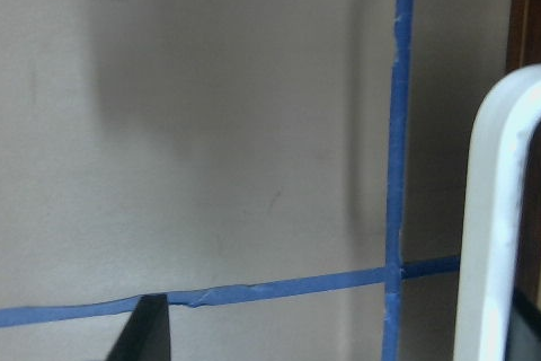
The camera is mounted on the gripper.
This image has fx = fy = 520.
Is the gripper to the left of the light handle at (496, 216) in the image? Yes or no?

yes

